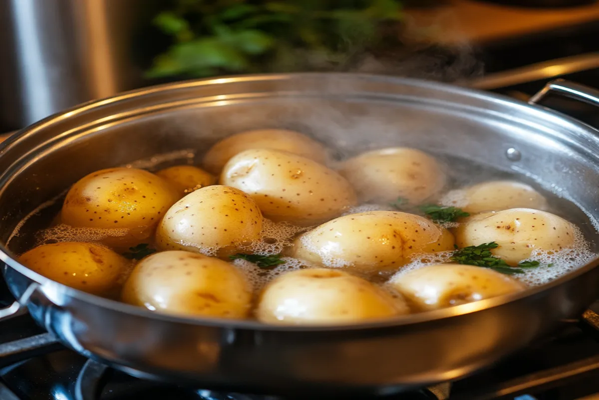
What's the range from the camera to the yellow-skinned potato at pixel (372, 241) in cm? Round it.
46 centimetres
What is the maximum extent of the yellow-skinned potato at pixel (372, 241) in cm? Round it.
8 centimetres
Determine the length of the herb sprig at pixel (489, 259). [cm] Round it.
5 centimetres
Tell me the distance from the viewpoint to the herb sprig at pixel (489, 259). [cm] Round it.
46 centimetres
